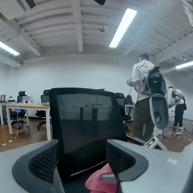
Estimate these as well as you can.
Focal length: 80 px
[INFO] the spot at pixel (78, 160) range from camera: 27 centimetres
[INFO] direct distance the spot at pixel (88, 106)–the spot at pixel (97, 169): 39 centimetres
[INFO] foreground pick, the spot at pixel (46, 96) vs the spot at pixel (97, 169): The spot at pixel (97, 169)
